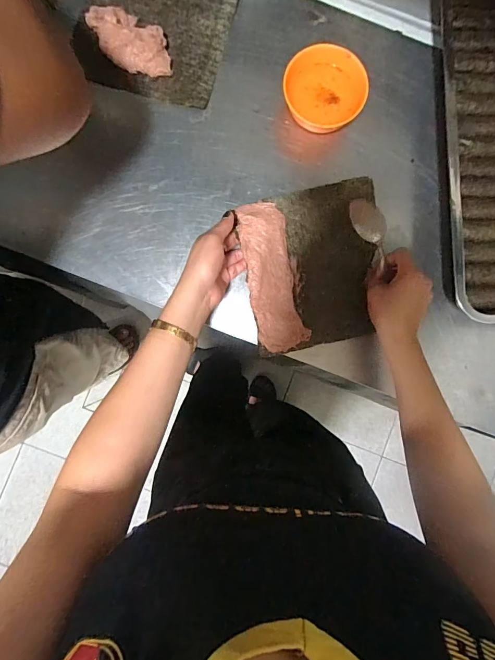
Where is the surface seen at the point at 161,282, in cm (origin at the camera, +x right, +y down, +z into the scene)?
(-11.6, -6.4, 49.2)

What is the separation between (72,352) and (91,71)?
443mm

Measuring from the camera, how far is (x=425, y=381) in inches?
15.68

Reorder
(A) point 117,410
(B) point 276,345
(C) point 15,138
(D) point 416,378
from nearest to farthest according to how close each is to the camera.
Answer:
(C) point 15,138 → (A) point 117,410 → (D) point 416,378 → (B) point 276,345

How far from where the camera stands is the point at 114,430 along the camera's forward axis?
0.326 metres

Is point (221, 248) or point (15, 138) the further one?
point (221, 248)

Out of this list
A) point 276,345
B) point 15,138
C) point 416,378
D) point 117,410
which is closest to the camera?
point 15,138

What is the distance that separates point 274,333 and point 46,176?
0.403 m

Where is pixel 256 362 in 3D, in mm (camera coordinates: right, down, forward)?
(32, 116, 1297)

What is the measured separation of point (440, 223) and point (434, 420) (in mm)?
283

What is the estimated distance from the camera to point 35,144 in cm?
29.4

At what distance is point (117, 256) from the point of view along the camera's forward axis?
0.491m

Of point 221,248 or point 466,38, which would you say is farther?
point 466,38

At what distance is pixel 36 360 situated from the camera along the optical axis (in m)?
0.535

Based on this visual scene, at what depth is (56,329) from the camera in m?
0.604

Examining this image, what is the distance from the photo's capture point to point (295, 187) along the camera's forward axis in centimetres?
50.2

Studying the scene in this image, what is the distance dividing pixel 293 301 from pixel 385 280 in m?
0.118

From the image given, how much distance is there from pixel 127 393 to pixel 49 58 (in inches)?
11.00

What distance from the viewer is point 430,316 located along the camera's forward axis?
50.0 centimetres

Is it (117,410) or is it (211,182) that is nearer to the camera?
(117,410)

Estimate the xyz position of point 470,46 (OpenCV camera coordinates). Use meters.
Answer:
(0.303, -0.386, 0.496)

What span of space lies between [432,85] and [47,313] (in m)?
0.660

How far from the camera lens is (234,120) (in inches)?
19.89
